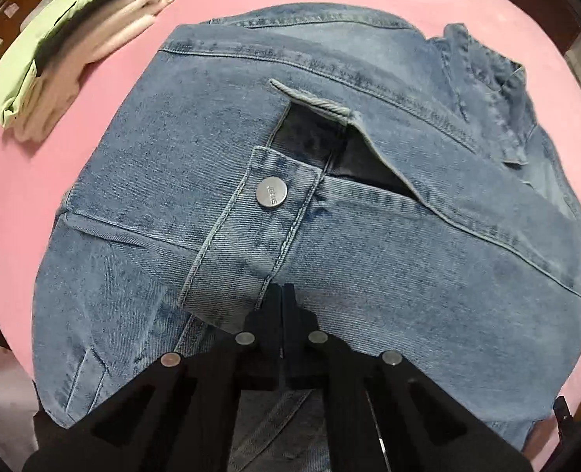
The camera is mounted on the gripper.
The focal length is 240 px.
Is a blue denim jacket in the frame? yes
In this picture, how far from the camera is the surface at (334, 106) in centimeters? 11.4cm
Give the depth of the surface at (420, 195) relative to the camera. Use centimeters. 12.6cm
